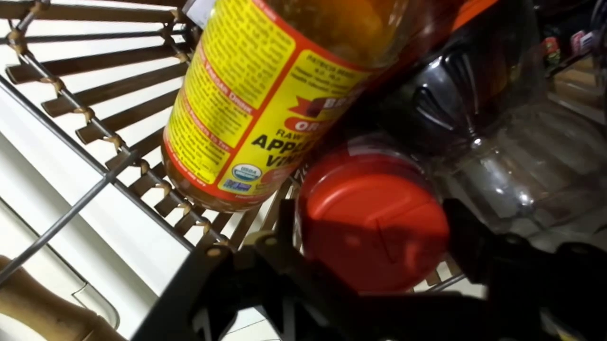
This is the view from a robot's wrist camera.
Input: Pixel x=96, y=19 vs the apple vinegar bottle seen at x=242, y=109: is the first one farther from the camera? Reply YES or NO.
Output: YES
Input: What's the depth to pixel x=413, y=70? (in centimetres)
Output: Roughly 15.9 cm.
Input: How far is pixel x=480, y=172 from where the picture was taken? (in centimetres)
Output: 17.8 cm, roughly.
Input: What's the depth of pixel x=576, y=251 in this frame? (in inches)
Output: I'd estimate 4.4 in.
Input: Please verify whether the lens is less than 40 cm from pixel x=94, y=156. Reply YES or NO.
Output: YES
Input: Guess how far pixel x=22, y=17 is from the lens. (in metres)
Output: The camera is 0.154 m from pixel x=22, y=17.
